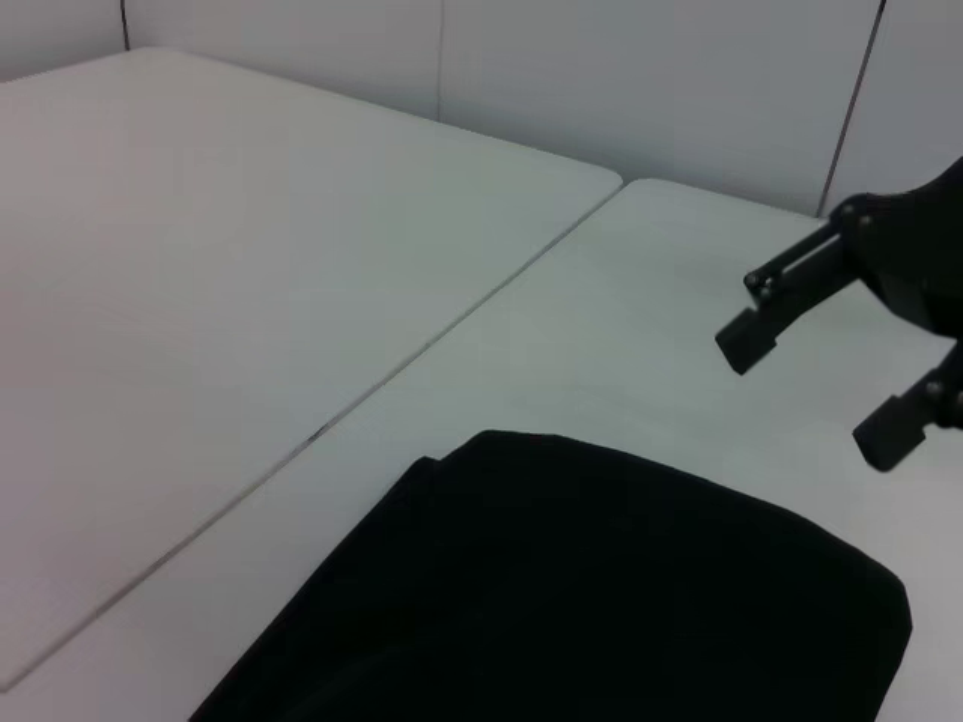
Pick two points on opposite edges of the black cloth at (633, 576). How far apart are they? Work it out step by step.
Physical size ≈ 25.2 cm
Edge pixels: (312, 576), (894, 576)
Size in pixels = 894 - 312 = 582 px
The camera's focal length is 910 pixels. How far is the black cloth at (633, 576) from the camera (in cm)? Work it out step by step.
Depth = focal length * physical size / size in pixels = 910 * 25.2 / 582 = 39.4 cm
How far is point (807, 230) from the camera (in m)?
0.73
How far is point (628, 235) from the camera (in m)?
0.70
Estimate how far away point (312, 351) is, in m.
0.53
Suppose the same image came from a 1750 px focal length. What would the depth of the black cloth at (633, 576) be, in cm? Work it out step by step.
Depth = focal length * physical size / size in pixels = 1750 * 25.2 / 582 = 75.8 cm
